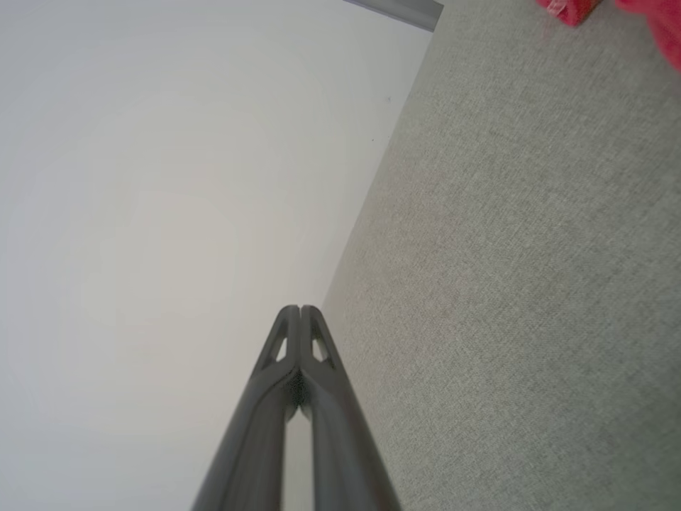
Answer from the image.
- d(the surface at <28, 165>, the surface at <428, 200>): 51.1 cm
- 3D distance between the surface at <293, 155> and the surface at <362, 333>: 30.7 cm
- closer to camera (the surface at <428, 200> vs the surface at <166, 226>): The surface at <428, 200>
